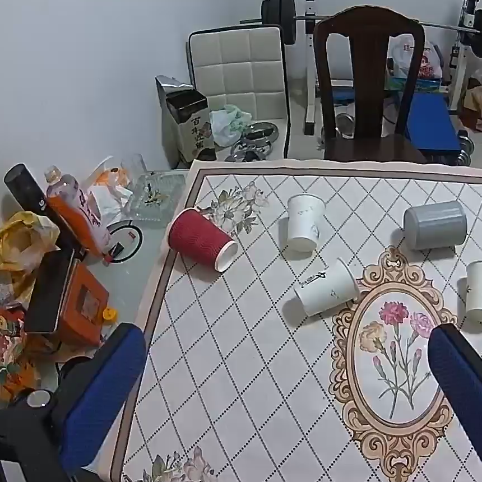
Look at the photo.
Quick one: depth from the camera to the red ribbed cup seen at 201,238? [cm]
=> 52.1
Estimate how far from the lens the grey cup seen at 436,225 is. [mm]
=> 496
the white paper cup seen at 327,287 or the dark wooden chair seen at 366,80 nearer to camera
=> white paper cup
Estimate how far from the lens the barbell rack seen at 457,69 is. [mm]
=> 1757
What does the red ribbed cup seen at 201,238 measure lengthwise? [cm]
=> 11.3
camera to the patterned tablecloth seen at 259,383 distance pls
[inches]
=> 16.6
